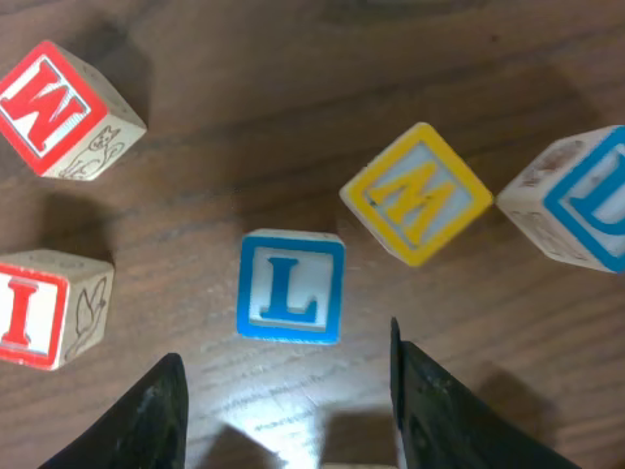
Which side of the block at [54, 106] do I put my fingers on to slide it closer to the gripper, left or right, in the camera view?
left
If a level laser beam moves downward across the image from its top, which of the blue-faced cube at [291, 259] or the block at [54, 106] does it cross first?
the block
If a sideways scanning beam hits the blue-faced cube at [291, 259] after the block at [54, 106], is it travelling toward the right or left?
right
